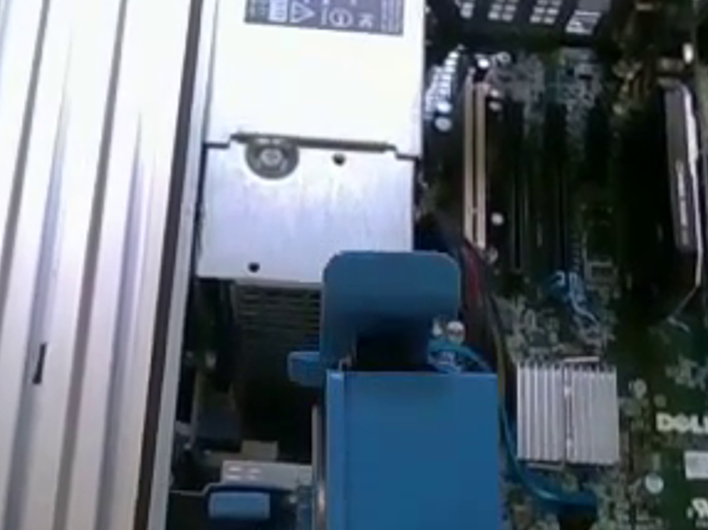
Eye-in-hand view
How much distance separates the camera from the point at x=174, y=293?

Maybe 27.3 cm.

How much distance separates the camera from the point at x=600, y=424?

Maybe 42.3 cm.

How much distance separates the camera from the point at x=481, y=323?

Maybe 36.7 cm.

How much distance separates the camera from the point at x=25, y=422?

Maybe 41.6 cm.

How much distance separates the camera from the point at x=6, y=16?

Maybe 50.1 cm.

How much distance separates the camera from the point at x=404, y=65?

Maybe 31.3 cm.

